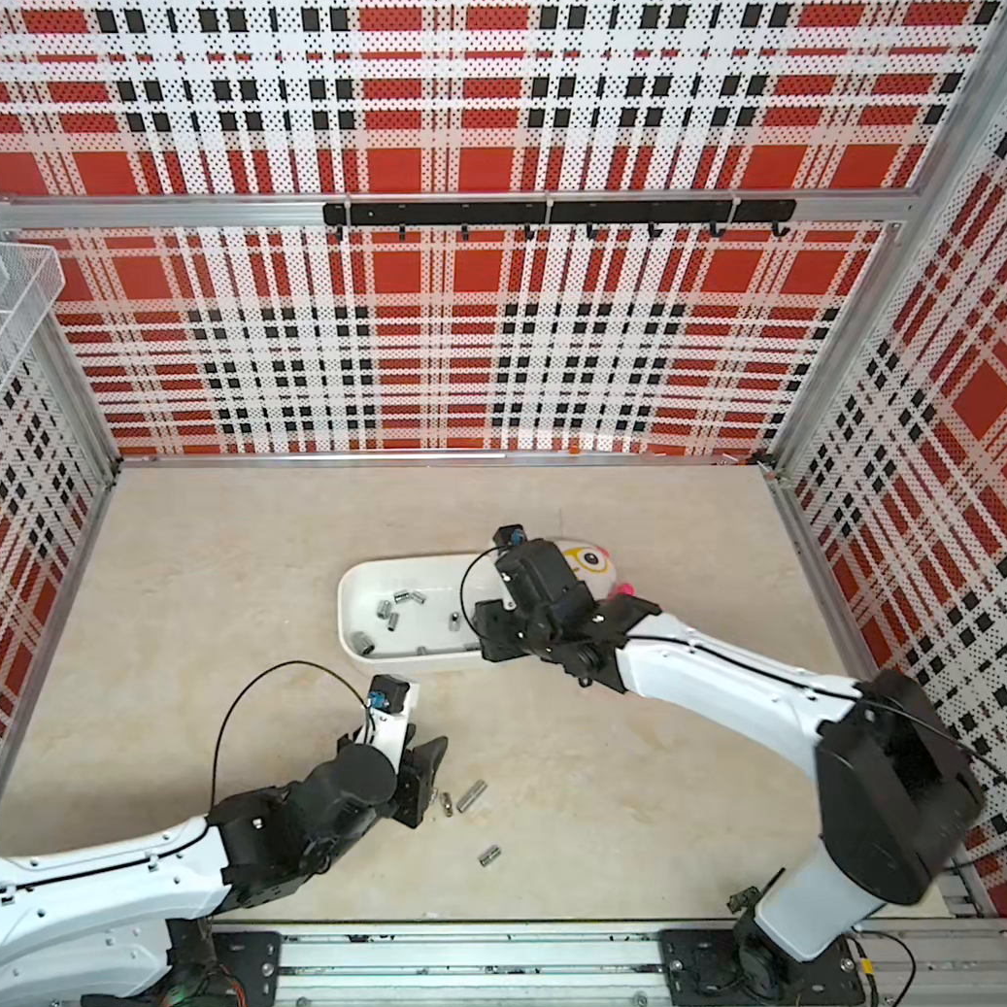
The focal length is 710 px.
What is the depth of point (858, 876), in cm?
48.0
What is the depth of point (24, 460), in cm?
103.6
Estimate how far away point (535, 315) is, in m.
1.082
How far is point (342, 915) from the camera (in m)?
0.788
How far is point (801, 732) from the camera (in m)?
0.479
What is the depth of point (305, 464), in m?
1.299
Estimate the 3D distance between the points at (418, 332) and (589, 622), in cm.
62.1
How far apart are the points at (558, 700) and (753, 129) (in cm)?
75.2
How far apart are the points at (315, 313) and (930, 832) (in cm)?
93.7
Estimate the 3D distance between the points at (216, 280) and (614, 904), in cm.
95.6
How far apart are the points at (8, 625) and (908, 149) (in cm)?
132.8
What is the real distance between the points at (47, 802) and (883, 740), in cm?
89.1
